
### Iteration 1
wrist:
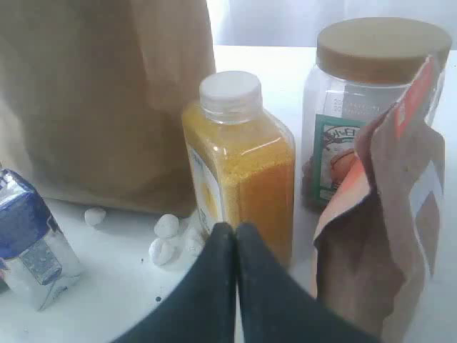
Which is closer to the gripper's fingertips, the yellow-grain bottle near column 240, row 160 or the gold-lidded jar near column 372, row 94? yellow-grain bottle

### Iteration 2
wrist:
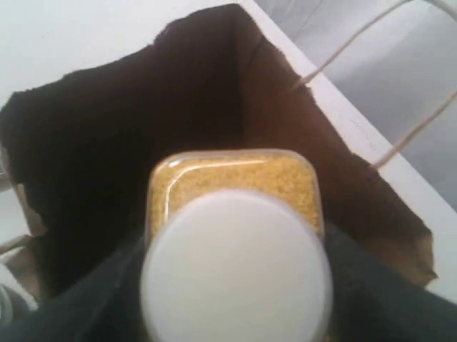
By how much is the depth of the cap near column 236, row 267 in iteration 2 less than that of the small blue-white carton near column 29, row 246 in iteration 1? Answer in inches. 7.1
